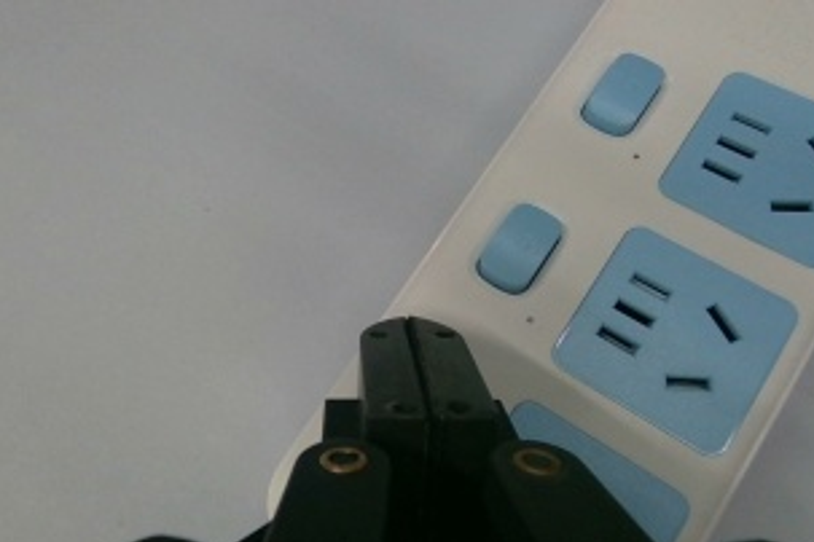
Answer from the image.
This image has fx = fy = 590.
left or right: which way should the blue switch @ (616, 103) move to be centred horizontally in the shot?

Left

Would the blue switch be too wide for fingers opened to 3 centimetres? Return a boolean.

False

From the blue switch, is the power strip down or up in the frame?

Down

